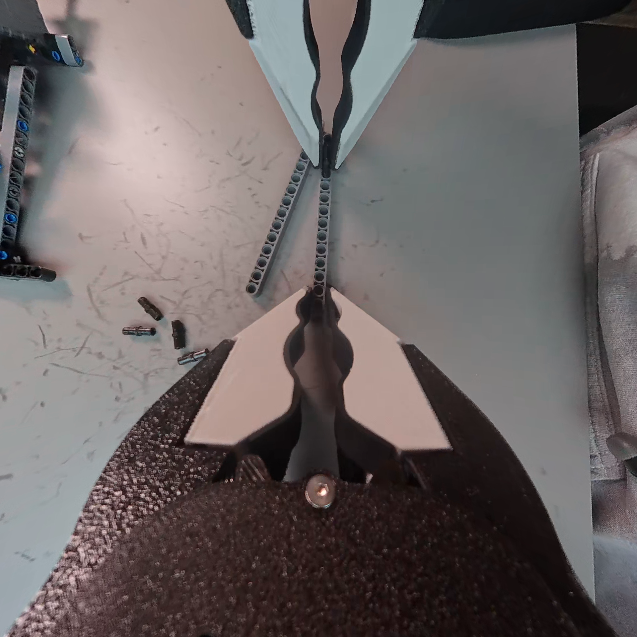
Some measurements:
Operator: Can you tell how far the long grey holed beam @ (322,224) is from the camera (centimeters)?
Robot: The long grey holed beam @ (322,224) sits about 16.1 centimeters away.
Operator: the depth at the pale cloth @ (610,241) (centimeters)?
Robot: The pale cloth @ (610,241) sits about 13.1 centimeters away.
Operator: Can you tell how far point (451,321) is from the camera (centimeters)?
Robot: That's 15.1 centimeters.
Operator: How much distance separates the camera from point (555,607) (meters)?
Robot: Depth: 0.039 meters.
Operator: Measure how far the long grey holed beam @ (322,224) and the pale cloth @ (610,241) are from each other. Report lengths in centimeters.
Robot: Approximately 14.5 centimeters.
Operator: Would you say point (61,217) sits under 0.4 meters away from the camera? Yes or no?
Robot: Yes.
